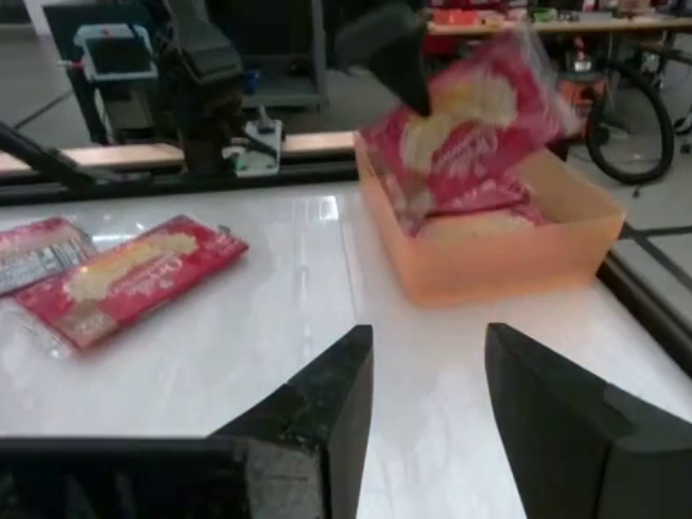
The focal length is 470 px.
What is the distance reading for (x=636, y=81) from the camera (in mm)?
2752

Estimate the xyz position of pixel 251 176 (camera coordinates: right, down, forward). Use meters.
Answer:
(-0.109, -0.097, 0.555)

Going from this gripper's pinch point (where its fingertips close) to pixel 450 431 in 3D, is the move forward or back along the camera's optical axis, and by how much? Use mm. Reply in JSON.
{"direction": "forward", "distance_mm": 166}

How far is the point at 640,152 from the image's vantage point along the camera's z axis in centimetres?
270.2

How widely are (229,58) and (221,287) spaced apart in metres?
0.256

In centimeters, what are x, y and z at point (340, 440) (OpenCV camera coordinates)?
(-0.1, 2.6, 6.7)

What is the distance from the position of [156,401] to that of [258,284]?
0.427 feet

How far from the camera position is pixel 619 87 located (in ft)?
9.777

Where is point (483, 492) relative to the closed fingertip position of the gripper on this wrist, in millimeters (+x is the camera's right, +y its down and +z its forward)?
(54, 106, 134)

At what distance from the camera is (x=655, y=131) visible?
9.248 ft

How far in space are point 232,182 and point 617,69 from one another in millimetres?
3158

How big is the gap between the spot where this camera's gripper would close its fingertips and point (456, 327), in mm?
250

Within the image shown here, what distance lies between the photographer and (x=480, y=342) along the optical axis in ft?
1.096

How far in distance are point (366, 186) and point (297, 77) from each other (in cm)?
289.7

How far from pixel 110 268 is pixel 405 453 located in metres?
0.293

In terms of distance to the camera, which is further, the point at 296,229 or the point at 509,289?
the point at 296,229

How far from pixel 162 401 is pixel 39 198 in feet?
1.191

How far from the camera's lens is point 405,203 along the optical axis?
436 mm

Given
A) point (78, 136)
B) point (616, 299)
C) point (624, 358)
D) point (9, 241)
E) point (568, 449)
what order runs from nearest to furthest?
1. point (568, 449)
2. point (624, 358)
3. point (616, 299)
4. point (9, 241)
5. point (78, 136)

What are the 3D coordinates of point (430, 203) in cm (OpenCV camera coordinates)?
(8.1, -5.3, 43.8)

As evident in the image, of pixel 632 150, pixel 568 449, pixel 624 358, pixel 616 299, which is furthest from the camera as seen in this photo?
pixel 632 150

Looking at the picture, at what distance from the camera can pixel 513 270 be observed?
0.362m

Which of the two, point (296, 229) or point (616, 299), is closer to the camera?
point (616, 299)

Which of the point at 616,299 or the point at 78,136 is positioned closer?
the point at 616,299

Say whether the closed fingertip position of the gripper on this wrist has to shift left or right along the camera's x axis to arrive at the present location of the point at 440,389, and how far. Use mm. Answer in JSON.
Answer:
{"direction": "right", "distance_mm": 43}

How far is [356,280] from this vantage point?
403 millimetres

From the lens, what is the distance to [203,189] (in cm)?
55.6
